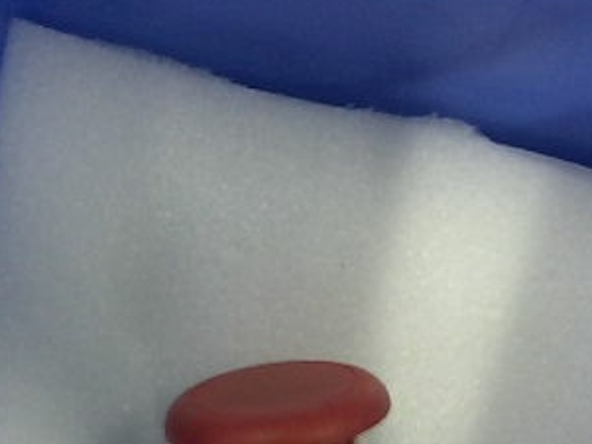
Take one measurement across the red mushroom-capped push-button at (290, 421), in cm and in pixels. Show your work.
Real size ≈ 3.7 cm
Edge pixels: (165, 431), (387, 414)
Size in pixels = √((387 - 165)² + (431 - 414)²) = 223 px
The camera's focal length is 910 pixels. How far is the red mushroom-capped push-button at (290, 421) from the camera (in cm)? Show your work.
Depth = focal length · real size / size in pixels = 910 · 3.7 / 223 = 15.1 cm
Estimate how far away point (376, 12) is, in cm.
15.1
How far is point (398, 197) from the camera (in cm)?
17.3
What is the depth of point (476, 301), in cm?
17.6
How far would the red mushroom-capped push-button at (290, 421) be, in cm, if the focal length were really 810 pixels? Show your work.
Depth = focal length · real size / size in pixels = 810 · 3.7 / 223 = 13.4 cm
